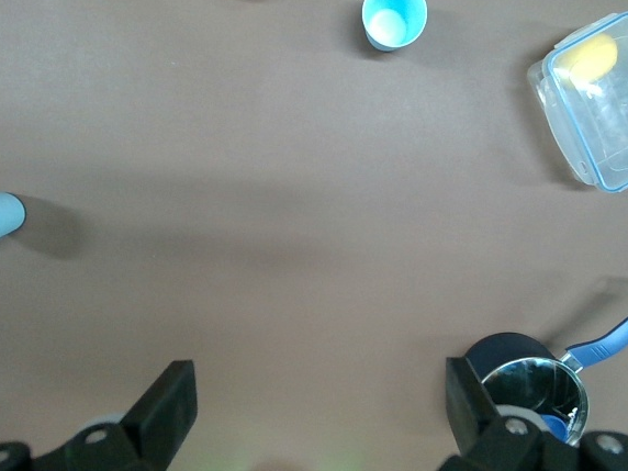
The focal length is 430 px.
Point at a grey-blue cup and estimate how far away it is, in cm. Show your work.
Pixel: (8, 214)
Edges: (12, 193), (12, 233)
Apparent span = 233 − 193 = 40 px
Physical span ≈ 5.6 cm
Depth = focal length × physical span ÷ apparent span = 430 × 5.6 ÷ 40 = 60.2 cm
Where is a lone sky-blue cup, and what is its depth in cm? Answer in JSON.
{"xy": [393, 13], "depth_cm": 55.1}
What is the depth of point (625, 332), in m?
0.55
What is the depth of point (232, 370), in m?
0.65
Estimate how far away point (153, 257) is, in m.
0.62
